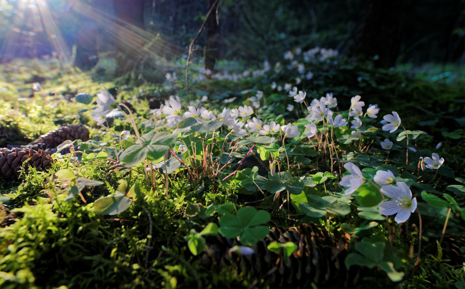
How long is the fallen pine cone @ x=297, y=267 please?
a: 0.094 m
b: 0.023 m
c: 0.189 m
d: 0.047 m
a
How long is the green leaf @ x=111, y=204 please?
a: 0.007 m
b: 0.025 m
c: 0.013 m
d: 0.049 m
b
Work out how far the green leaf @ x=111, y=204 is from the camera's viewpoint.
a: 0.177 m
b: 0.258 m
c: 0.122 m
a
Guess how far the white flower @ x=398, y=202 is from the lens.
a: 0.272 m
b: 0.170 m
b
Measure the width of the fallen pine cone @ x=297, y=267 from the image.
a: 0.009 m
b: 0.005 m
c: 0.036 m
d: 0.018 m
c
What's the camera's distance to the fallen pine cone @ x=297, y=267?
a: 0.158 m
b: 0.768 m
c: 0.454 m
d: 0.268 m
a
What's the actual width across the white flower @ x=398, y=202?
0.024 m
